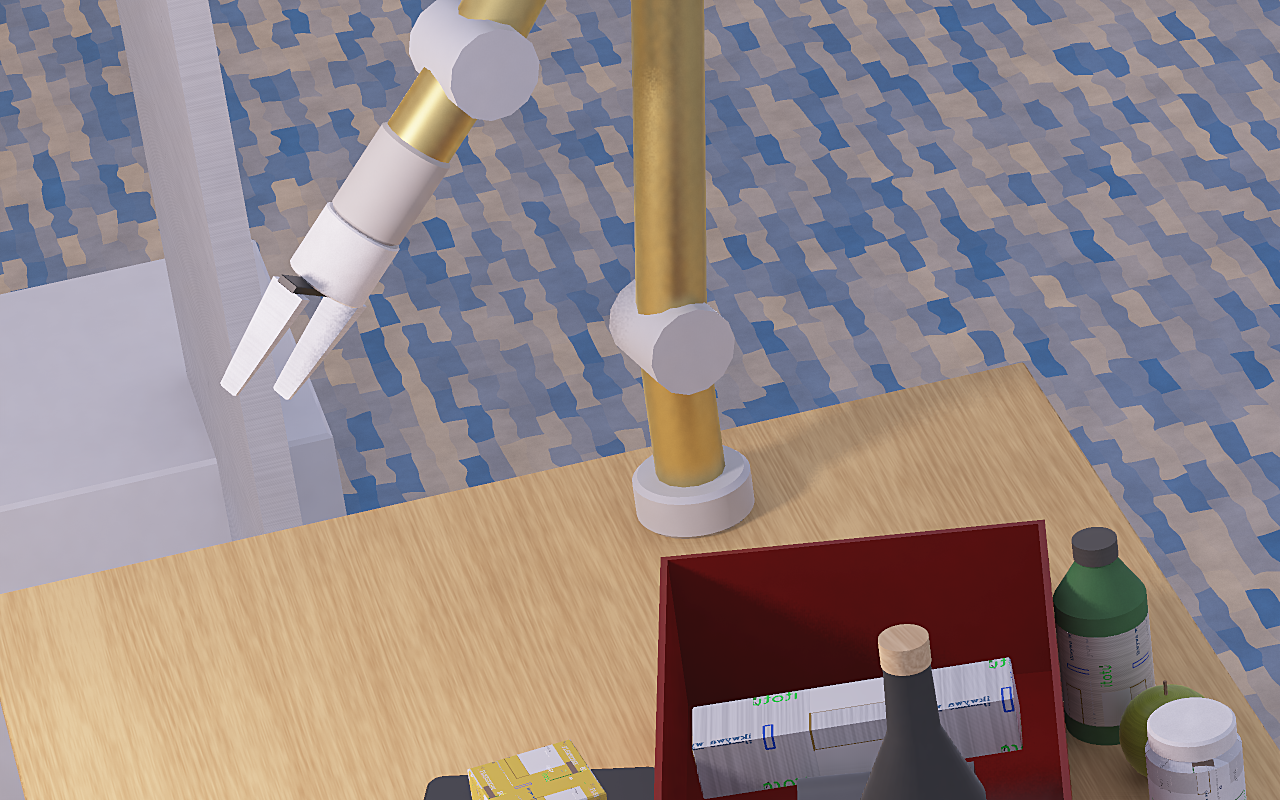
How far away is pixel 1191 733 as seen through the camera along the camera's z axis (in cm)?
337.0

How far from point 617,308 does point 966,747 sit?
56.4 cm

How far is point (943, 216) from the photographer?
5758mm

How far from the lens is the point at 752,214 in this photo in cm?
581.9

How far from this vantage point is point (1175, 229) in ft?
18.590

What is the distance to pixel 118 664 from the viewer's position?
3810 millimetres

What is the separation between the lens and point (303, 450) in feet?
15.833

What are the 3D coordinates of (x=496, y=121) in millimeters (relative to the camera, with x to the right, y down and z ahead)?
(-164, -318, 6101)

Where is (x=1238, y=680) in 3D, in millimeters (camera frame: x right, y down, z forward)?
(547, 256, 4885)

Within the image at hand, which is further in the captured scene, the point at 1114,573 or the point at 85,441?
the point at 85,441

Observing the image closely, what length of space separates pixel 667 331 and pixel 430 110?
272 mm

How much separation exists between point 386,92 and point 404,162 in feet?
8.502

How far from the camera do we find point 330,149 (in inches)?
239.81

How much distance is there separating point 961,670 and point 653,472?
516mm

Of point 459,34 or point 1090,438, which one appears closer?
point 459,34

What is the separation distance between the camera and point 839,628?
3.629 metres

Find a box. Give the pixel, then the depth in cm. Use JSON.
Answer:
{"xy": [843, 728], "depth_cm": 339.5}

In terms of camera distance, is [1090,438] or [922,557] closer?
[922,557]
